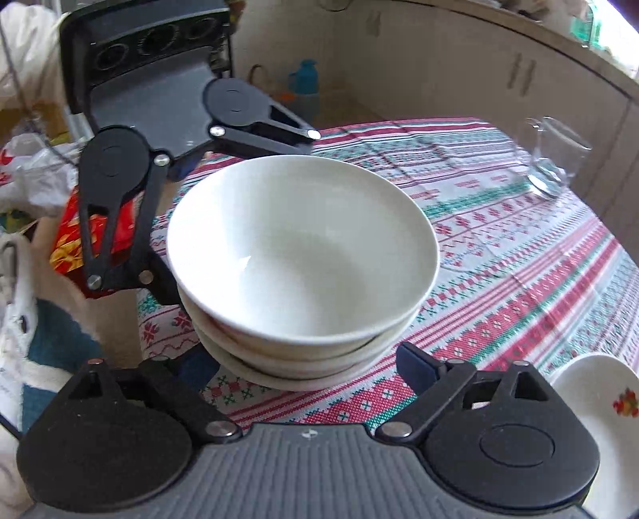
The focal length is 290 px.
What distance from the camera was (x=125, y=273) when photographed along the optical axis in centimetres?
13.0

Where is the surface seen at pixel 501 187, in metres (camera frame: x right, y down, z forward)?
(0.241, -0.108, 0.307)

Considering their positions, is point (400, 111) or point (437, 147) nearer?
point (437, 147)

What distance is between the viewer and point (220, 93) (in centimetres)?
15.9

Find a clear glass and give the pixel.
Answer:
[555,159]

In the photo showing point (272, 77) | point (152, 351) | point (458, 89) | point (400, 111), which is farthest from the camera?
point (272, 77)

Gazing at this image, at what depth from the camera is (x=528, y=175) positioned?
0.319 meters

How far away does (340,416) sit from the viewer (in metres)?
0.153

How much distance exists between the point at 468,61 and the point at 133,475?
126.6 cm

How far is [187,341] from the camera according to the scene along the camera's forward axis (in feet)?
0.592

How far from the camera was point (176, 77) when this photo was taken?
0.452 ft

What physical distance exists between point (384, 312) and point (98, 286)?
136 mm

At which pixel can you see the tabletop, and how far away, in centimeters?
(519, 279), 21.6 centimeters

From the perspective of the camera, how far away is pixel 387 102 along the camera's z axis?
1306mm

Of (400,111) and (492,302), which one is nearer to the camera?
(492,302)

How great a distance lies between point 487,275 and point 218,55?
1531 millimetres

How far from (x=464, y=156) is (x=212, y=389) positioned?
0.400 m

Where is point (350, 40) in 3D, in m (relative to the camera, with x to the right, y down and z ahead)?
(0.232, -1.330, 1.304)

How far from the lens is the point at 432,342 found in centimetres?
18.4
